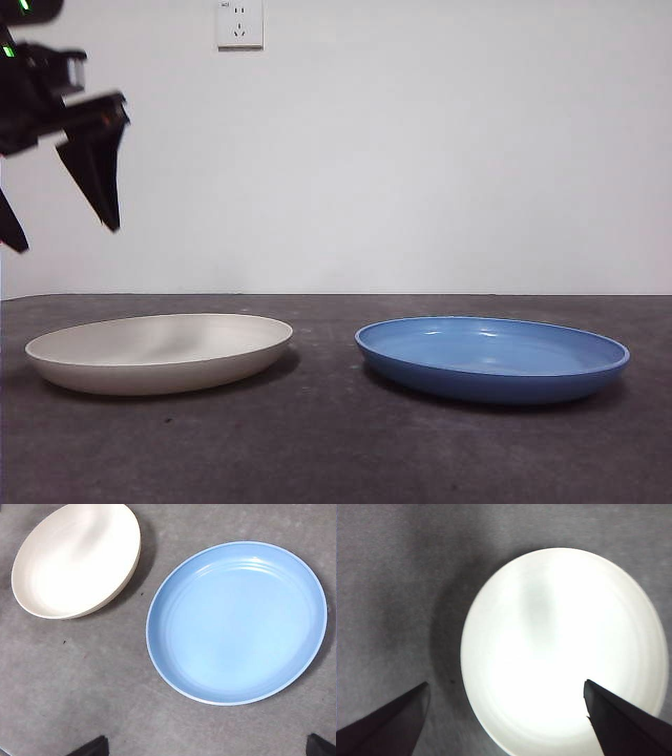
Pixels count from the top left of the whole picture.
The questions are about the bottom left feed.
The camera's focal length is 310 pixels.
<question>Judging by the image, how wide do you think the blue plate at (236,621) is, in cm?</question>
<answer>19.8 cm</answer>
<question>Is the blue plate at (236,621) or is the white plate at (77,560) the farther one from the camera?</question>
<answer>the white plate</answer>
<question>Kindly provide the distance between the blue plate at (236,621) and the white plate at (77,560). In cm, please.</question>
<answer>25.9 cm</answer>
